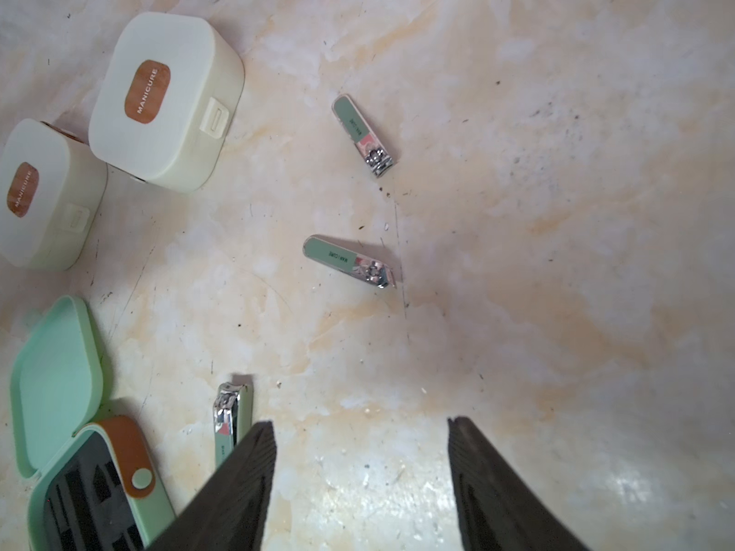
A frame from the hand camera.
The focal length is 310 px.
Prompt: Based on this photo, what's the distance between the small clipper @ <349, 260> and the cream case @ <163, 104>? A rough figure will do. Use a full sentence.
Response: distance from the small clipper @ <349, 260> to the cream case @ <163, 104> is roughly 171 mm

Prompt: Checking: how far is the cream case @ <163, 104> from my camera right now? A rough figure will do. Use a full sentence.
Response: The camera depth at the cream case @ <163, 104> is 207 mm.

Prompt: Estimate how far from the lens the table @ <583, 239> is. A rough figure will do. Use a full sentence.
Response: The depth of the table @ <583, 239> is 144 mm.

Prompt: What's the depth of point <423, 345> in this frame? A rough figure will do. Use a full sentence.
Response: Looking through the camera, point <423, 345> is about 161 mm away.

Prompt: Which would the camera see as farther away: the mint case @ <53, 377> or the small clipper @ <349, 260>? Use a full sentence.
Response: Between the mint case @ <53, 377> and the small clipper @ <349, 260>, the more distant from the lens is the mint case.

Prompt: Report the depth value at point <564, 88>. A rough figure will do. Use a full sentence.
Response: The distance between the camera and point <564, 88> comes out to 153 mm.

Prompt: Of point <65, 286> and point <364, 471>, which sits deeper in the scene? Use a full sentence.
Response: When point <65, 286> and point <364, 471> are compared by camera distance, the farther is point <65, 286>.

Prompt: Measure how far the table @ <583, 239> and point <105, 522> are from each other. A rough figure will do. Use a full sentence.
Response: The table @ <583, 239> and point <105, 522> are 326 mm apart.

